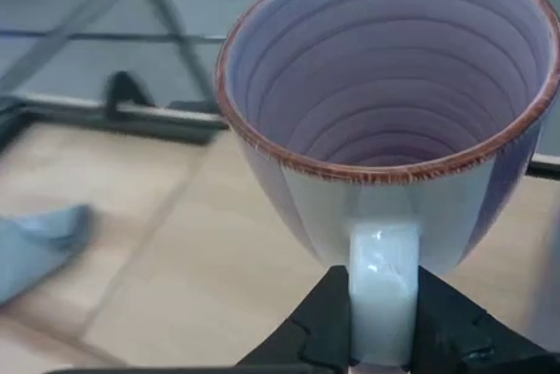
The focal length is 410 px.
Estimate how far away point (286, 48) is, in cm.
12.7
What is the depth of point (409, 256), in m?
0.090
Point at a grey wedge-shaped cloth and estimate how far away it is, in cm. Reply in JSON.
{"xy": [3, 252], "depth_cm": 34.4}
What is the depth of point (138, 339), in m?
0.255
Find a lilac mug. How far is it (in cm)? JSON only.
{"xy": [390, 78], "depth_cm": 14.2}
